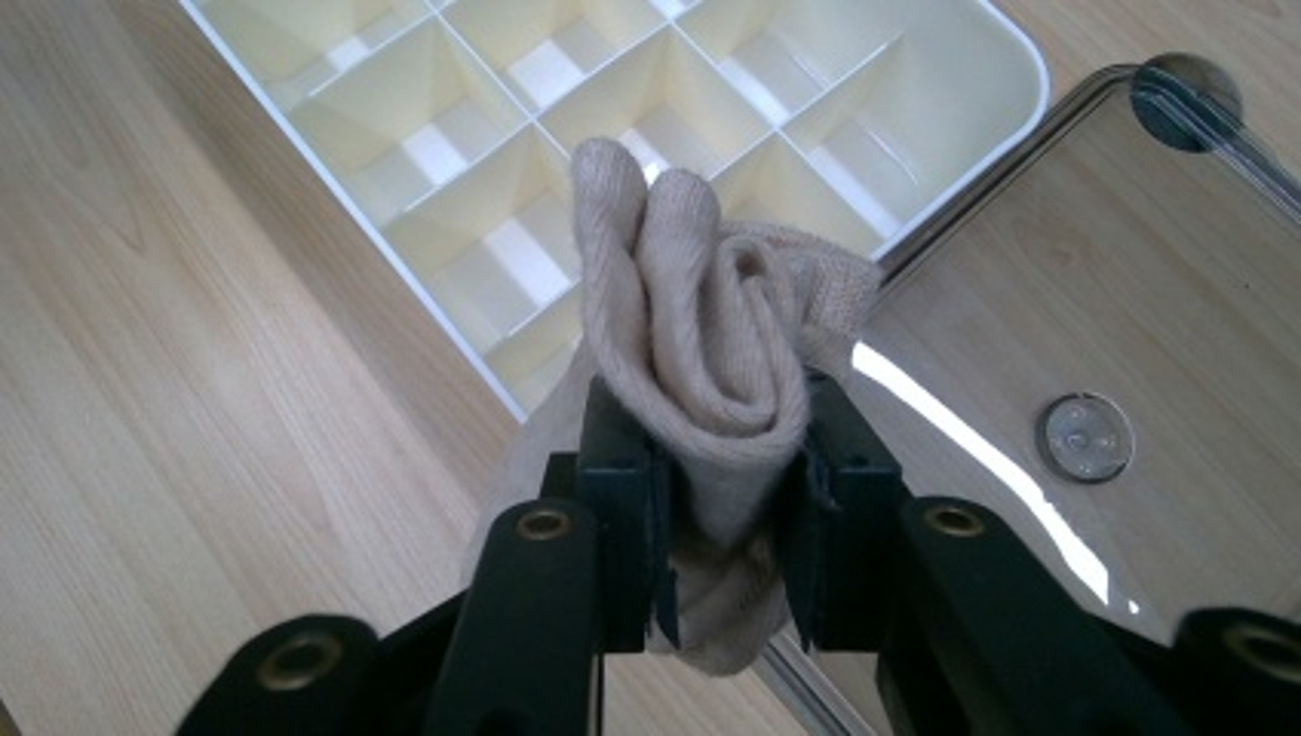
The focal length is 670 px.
the small round disc @ (1090, 440) est. width (centimetres): 3.6
the lid @ (1078, 381) to the small round disc @ (1090, 440) dist (centimetres): 2.3
